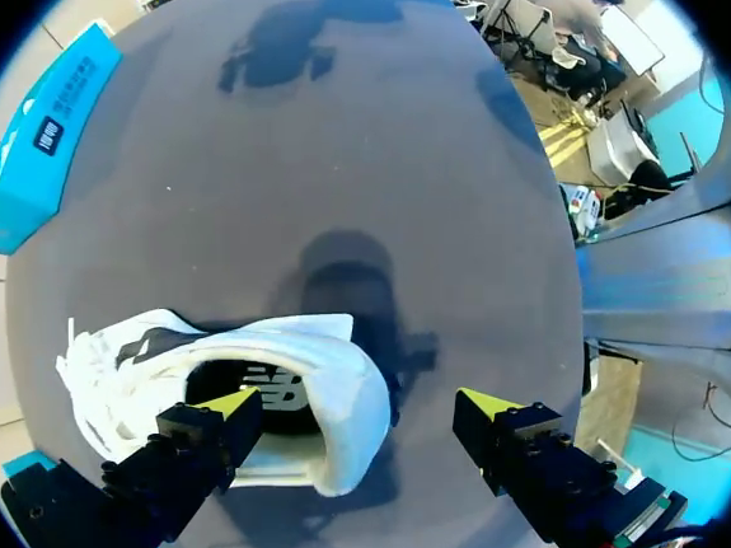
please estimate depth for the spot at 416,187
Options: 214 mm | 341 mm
214 mm

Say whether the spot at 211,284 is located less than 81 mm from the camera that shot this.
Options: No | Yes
No

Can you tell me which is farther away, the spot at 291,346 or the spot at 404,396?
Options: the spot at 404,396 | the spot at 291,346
the spot at 404,396

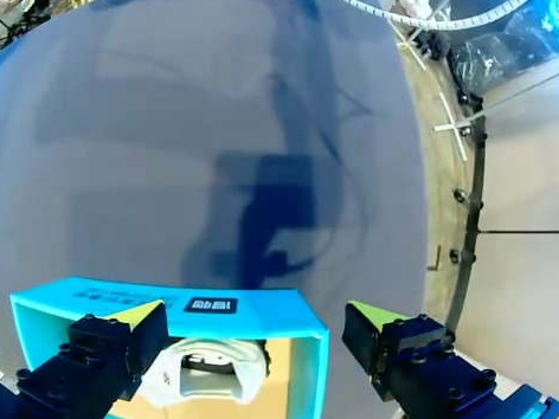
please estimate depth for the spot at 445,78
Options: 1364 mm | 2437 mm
1364 mm

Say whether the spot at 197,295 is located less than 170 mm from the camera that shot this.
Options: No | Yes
No

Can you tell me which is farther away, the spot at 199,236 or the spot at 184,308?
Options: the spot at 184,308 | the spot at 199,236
the spot at 199,236

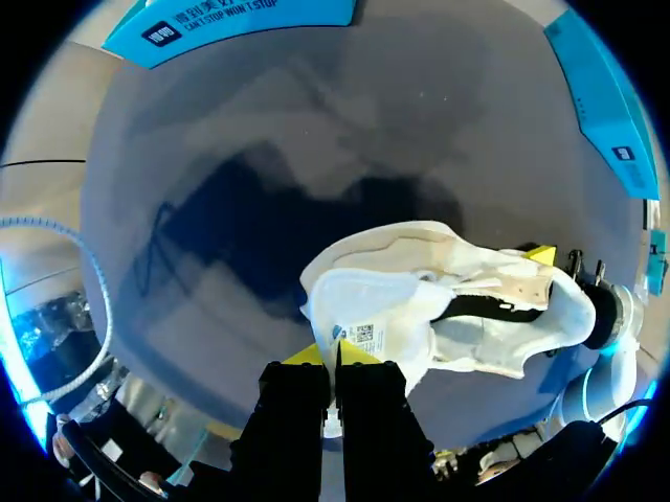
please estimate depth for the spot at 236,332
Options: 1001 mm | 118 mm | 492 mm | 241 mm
241 mm

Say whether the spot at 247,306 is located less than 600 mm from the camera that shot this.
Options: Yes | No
Yes

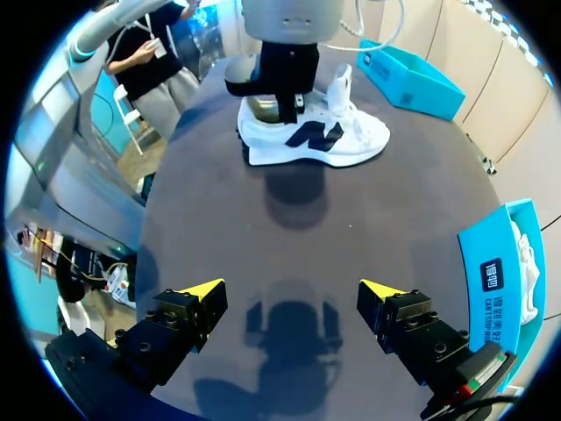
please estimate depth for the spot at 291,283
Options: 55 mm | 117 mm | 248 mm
248 mm

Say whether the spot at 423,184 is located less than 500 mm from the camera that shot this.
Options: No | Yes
Yes

